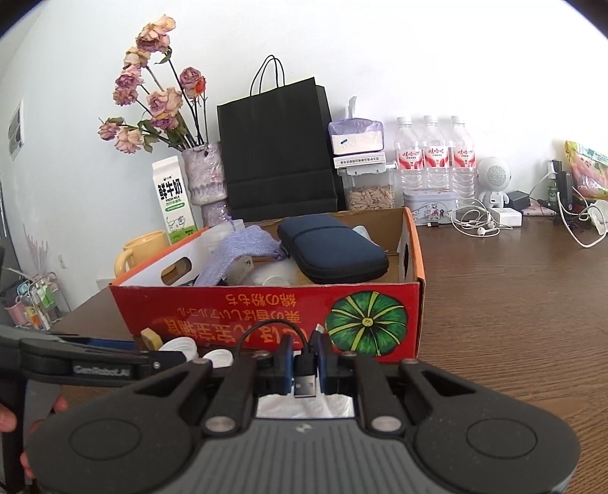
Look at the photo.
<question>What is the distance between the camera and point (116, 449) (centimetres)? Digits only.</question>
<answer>3.9</answer>
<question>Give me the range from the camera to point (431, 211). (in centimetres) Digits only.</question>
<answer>50.6</answer>
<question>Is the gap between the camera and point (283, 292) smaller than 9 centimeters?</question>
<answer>no</answer>
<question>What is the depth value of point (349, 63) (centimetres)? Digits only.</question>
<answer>52.7</answer>
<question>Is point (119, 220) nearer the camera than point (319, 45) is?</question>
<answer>no</answer>
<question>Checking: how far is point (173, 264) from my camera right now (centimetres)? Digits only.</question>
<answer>39.1</answer>
